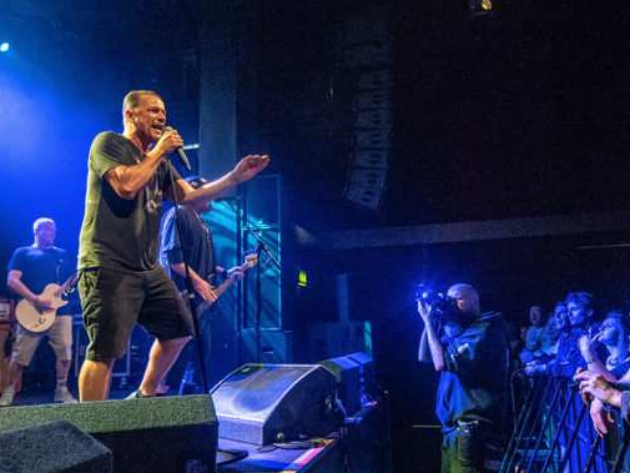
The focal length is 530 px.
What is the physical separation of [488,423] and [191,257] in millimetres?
2374

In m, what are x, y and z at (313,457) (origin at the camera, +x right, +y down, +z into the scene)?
(0.00, 0.95, 2.29)

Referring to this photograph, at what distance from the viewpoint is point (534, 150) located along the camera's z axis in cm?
759

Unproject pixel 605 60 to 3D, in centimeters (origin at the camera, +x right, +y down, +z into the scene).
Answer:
(408, -247, 710)

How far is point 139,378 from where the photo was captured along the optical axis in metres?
6.87

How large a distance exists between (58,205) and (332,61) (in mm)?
4928

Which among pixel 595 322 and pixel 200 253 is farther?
pixel 595 322

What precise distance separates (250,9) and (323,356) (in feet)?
14.8

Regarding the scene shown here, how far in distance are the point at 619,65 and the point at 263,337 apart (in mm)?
6053

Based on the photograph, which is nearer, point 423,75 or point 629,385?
point 629,385

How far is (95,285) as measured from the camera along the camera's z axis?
221 centimetres

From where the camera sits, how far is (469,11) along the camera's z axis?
7209 millimetres

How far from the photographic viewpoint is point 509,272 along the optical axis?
881cm

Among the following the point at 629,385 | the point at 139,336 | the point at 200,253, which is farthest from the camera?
the point at 139,336

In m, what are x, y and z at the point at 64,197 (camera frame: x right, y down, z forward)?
(-4.00, -0.63, 8.68)

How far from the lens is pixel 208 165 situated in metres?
6.46

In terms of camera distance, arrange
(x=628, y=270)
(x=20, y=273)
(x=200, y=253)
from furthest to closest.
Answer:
(x=628, y=270), (x=20, y=273), (x=200, y=253)

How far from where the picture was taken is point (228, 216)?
6.30 metres

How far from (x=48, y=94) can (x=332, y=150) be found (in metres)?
4.47

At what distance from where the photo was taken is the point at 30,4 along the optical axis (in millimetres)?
6879

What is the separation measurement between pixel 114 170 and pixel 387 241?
21.3 feet

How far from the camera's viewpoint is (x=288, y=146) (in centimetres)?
745

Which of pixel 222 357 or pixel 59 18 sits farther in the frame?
pixel 59 18
